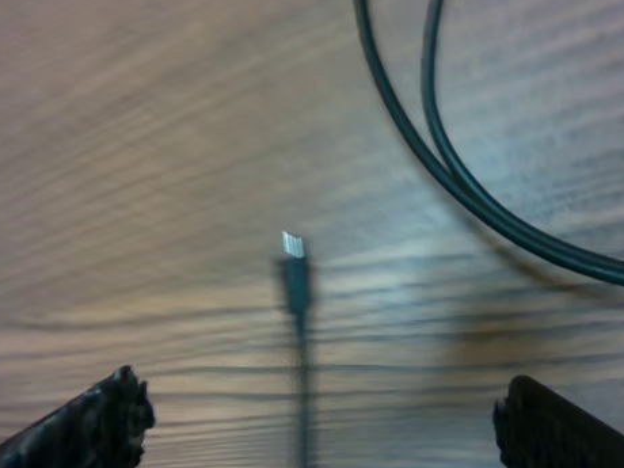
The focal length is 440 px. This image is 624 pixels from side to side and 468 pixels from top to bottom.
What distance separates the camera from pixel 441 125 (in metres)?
0.15

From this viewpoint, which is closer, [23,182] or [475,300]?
[475,300]

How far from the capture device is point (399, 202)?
151 mm

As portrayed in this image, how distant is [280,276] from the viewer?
0.16 m

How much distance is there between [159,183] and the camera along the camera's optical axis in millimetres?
182

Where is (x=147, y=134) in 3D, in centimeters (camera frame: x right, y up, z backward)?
(-6.9, 4.1, -18.7)

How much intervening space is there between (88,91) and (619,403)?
23.4cm

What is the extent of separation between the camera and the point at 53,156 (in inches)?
7.91

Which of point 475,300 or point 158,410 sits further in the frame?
point 158,410

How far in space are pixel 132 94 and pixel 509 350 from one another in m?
0.18

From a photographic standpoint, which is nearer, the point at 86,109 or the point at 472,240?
the point at 472,240

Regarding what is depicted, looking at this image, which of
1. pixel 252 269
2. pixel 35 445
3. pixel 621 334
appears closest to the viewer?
pixel 35 445

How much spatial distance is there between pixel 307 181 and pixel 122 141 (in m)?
0.09

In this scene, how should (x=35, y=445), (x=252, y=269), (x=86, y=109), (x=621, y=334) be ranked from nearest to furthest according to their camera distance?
1. (x=35, y=445)
2. (x=621, y=334)
3. (x=252, y=269)
4. (x=86, y=109)

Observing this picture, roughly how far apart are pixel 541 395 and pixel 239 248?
11.6 centimetres

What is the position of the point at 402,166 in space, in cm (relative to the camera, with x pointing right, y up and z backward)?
(3.2, 2.4, -15.3)

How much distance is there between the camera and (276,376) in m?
0.16

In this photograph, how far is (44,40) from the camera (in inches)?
8.32

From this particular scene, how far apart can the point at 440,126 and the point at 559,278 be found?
63mm

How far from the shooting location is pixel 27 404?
18.9cm

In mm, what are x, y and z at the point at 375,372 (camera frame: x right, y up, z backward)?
(22, -47, -148)

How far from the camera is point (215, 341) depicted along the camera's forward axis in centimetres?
16.6
